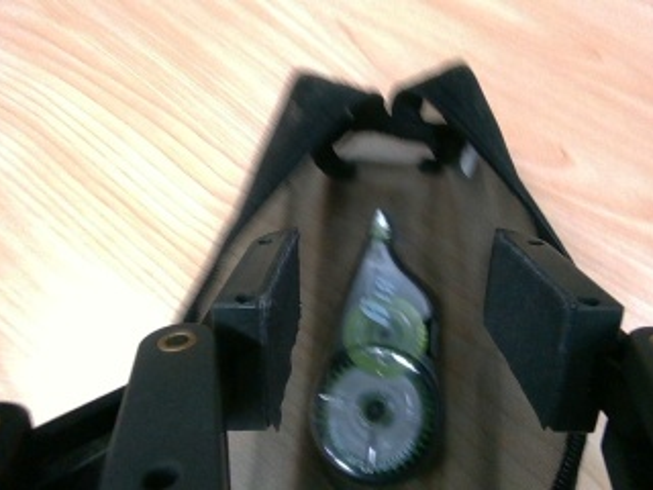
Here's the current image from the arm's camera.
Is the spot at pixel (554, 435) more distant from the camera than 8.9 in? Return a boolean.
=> false
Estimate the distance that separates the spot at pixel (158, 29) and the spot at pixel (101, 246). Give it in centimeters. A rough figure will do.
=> 13 cm
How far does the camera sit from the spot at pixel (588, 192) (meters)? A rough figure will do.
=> It's about 0.19 m away.
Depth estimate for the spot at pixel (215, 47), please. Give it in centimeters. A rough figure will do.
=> That's 25 cm.
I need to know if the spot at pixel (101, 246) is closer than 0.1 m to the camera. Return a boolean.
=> false
